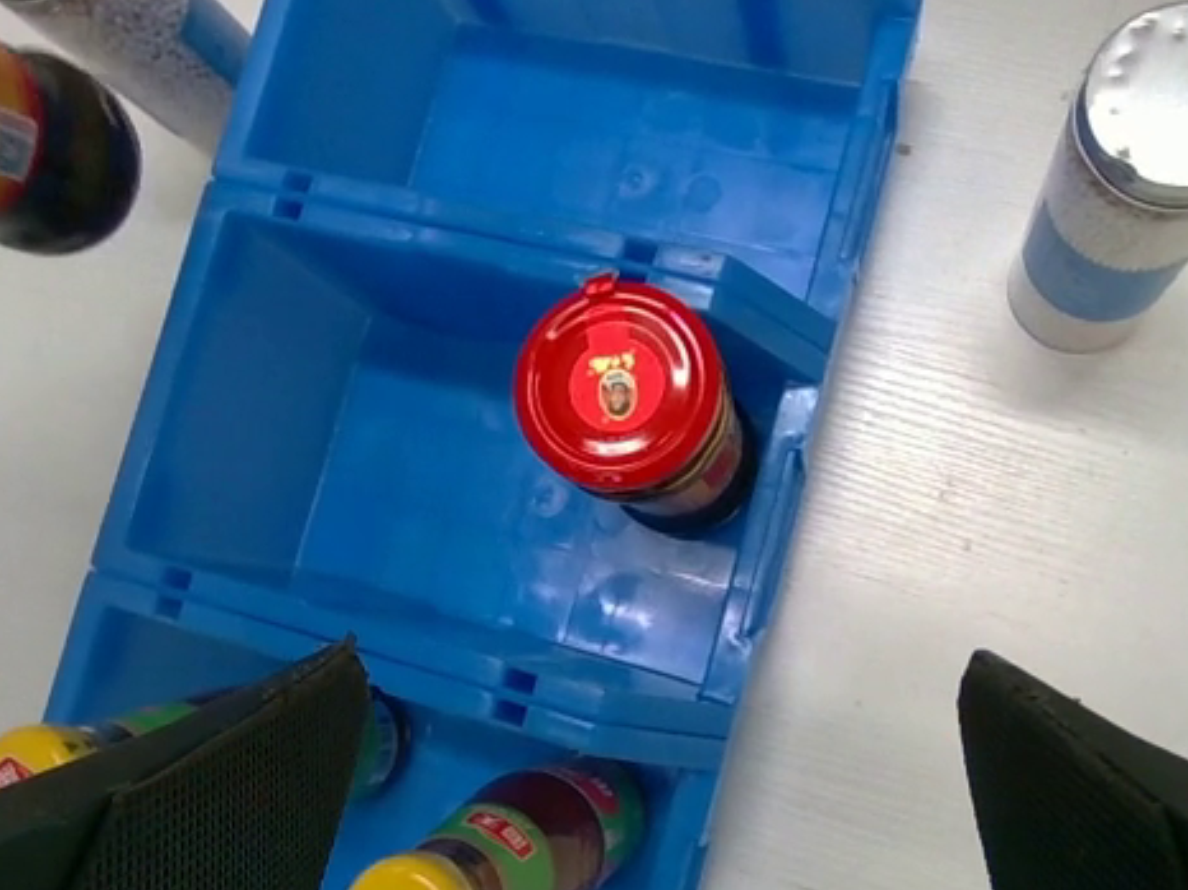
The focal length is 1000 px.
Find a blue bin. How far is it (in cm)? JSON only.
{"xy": [483, 121], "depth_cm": 47.9}
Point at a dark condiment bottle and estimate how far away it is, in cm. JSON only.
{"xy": [6, 141], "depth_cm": 29.3}
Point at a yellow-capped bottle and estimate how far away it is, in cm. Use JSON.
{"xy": [544, 835], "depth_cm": 30.9}
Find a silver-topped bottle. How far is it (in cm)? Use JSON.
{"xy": [1179, 116], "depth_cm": 28.1}
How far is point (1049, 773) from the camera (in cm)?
11.1
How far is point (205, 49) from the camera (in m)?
0.422
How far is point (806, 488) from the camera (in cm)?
43.7
